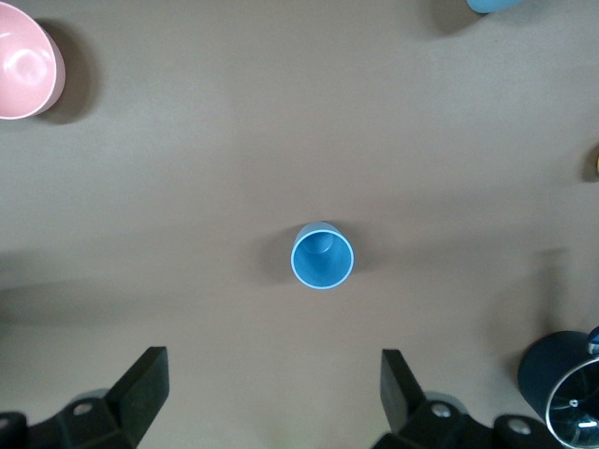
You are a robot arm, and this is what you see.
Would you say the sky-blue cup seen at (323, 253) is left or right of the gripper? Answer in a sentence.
For alignment with the sky-blue cup seen at (323, 253), the direction of travel is right.

